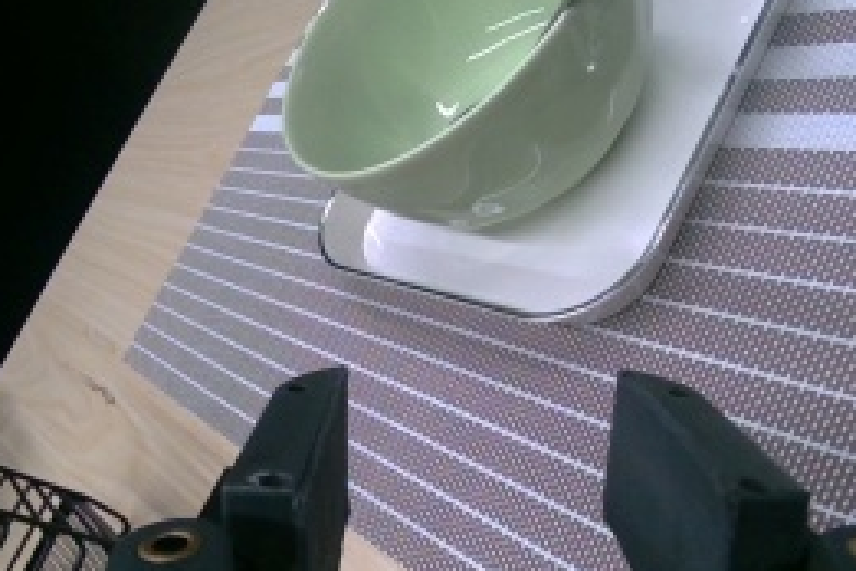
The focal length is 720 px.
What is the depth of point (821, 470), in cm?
15.7
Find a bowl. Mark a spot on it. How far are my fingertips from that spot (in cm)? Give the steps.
Where the fingertips would meet: pixel (465, 412), depth ≈ 11.2 cm
Bowl: pixel (464, 77), depth ≈ 26.6 cm
Forward = object depth − fingertip depth = 26.6 − 11.2 = 15.4 cm
Right of the fingertips ≈ 1.2 cm
Down from the fingertips ≈ -11.6 cm
Straight-line distance = √(forward² + right² + down²) = √(15.4² + 1.2² + (-11.6)²) = 19.3 cm
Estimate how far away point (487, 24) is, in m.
0.26
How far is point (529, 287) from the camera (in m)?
0.23
